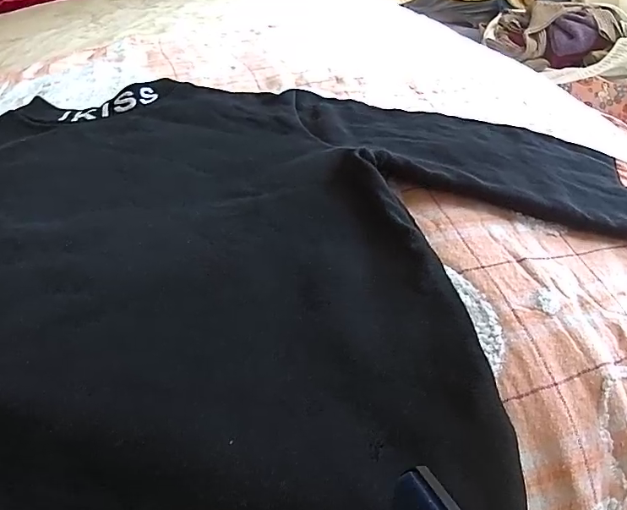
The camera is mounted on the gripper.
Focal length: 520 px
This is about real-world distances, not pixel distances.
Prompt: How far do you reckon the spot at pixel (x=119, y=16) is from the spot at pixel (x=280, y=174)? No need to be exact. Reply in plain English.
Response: The estimated distance from the spot at pixel (x=280, y=174) to the spot at pixel (x=119, y=16) is 835 mm.

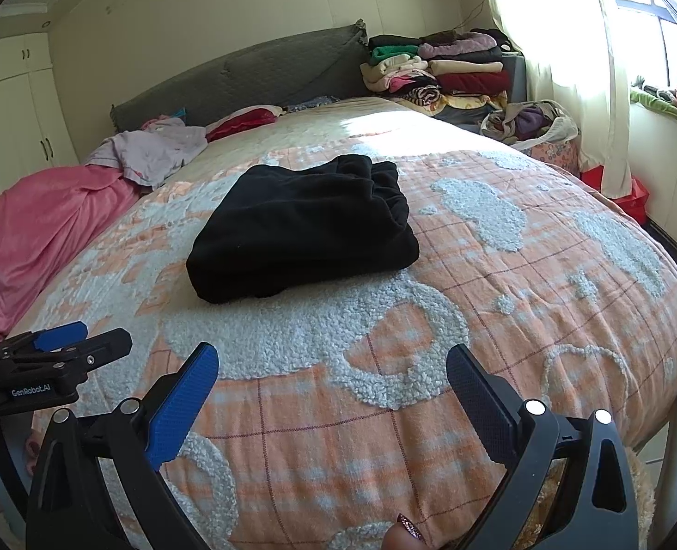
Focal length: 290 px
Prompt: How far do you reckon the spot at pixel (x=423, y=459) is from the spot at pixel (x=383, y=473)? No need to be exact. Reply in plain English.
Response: The estimated distance from the spot at pixel (x=383, y=473) to the spot at pixel (x=423, y=459) is 23 mm.

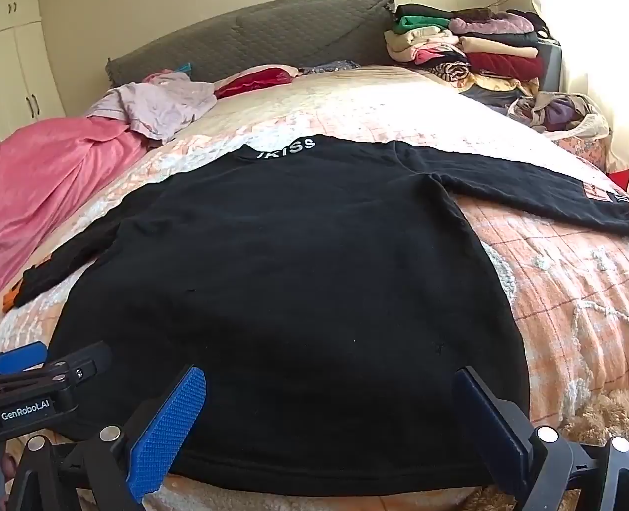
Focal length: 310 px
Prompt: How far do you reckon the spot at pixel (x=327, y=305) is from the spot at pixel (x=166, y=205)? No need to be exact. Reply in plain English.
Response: The estimated distance from the spot at pixel (x=166, y=205) to the spot at pixel (x=327, y=305) is 310 mm.

